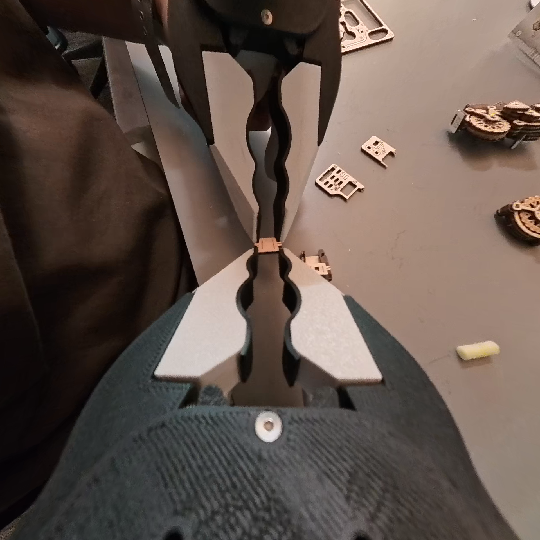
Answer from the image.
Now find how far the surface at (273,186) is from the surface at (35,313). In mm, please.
194 millimeters
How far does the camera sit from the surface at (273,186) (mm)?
210 millimeters
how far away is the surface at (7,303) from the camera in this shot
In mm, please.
119 millimeters
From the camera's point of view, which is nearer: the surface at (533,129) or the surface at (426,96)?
the surface at (533,129)
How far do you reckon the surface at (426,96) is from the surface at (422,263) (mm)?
199 millimeters
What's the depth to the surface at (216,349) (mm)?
71 millimeters
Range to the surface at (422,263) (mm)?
192 millimeters
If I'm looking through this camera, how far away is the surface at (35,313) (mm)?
140 millimeters
